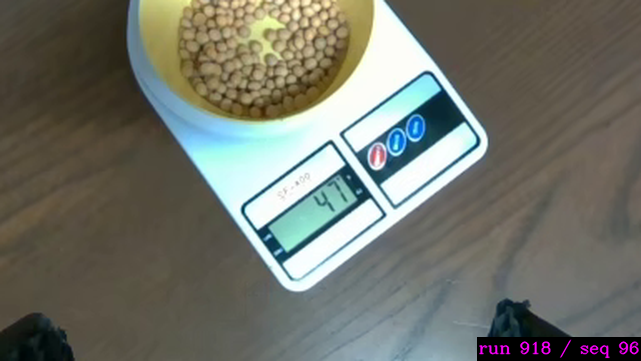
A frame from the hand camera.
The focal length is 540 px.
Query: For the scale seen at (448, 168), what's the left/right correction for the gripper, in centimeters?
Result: Right 10.2 cm.
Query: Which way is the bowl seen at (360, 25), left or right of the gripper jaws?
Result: Right.
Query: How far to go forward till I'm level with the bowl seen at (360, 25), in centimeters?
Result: 21.2 cm.
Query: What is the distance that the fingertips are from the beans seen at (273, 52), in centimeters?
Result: 22.4 cm.
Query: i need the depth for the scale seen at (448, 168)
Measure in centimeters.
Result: 32.1 cm.
